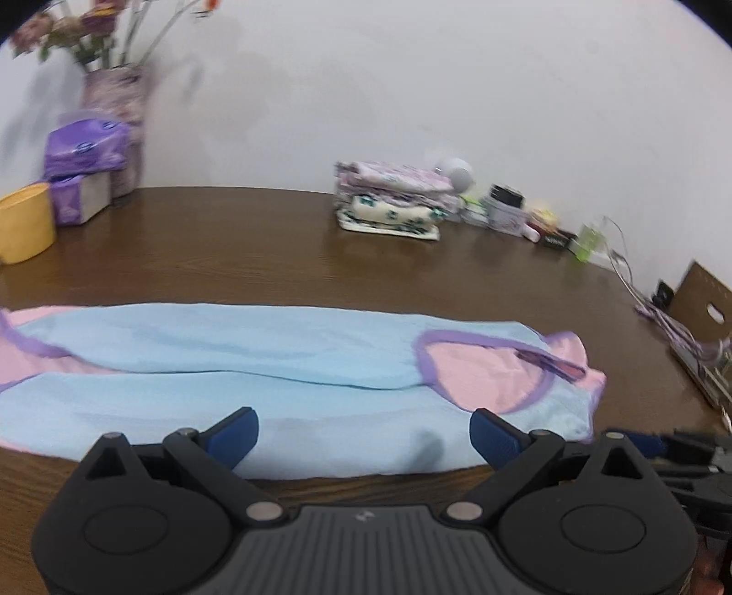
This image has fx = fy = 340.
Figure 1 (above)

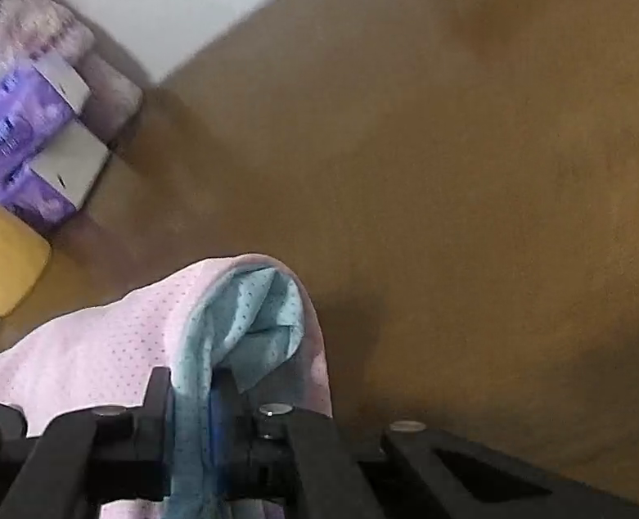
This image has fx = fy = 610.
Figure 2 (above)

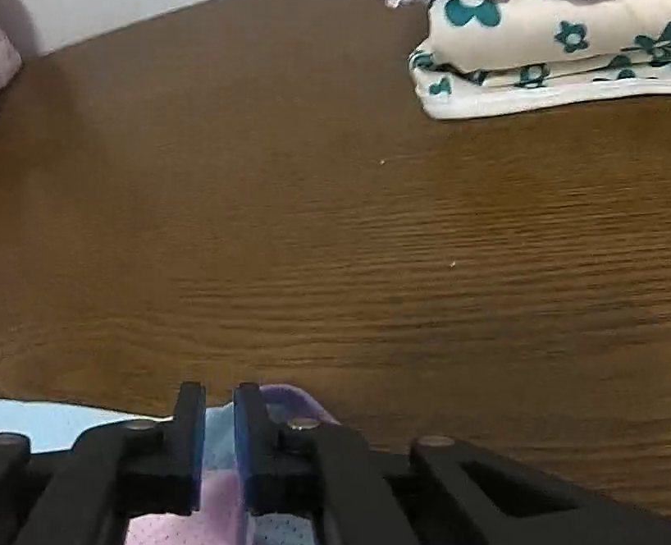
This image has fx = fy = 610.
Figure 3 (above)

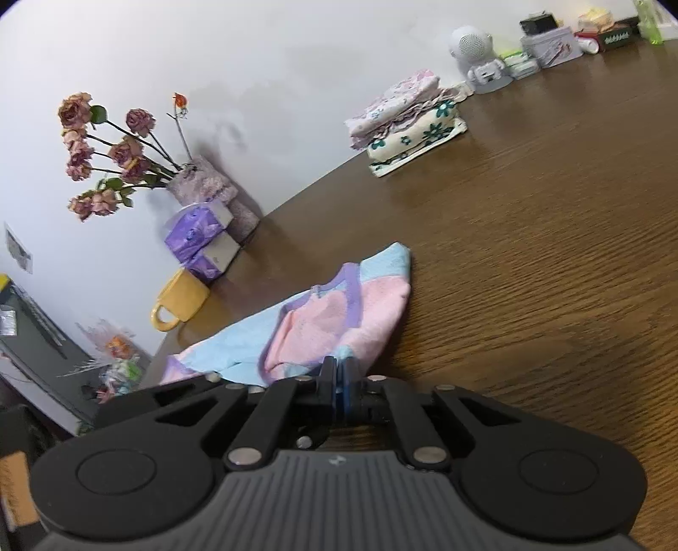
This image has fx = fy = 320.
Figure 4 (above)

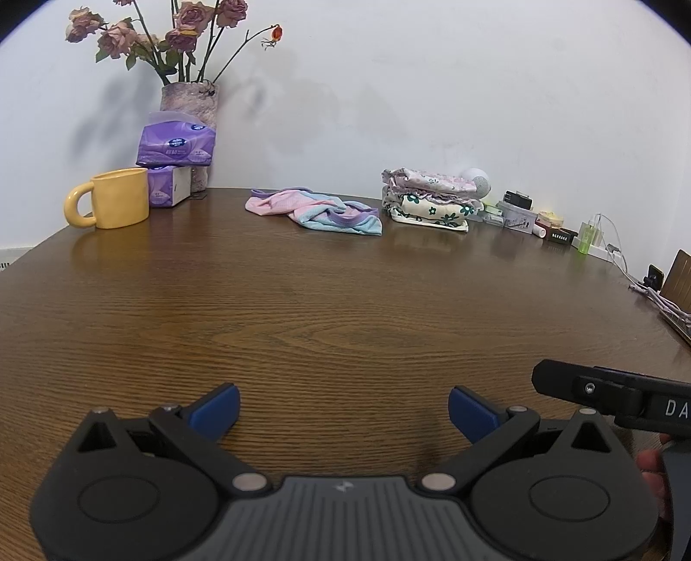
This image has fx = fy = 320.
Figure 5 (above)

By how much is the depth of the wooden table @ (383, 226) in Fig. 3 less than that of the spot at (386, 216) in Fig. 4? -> 12.5 centimetres
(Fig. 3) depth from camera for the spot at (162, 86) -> 36.8 centimetres
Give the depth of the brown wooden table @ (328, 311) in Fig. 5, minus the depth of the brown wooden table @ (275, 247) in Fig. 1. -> -12.7 centimetres
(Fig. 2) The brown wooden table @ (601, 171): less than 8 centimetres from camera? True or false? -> false
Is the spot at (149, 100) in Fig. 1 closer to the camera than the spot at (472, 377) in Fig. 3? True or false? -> false
